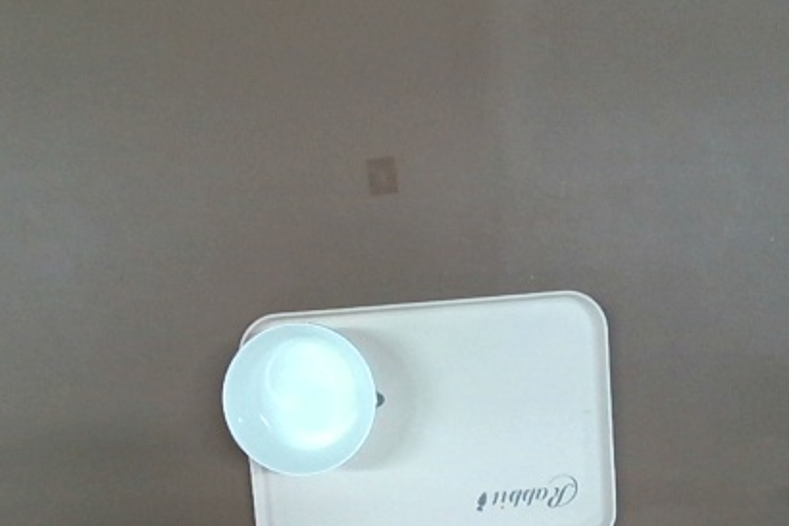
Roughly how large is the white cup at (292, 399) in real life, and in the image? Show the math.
Actual size: about 11.9 cm
Endpoints: (224, 399), (376, 399)
Size in the image = 376 - 224 = 152 px
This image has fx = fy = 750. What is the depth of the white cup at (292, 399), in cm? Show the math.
Depth = focal length * actual size / size in the image = 750 * 11.9 / 152 = 58.7 cm
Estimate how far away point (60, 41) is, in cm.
60.8
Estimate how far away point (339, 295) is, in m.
0.623
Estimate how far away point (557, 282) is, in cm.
61.7
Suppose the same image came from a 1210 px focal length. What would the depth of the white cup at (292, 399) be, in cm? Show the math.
Depth = focal length * actual size / size in the image = 1210 * 11.9 / 152 = 94.7 cm
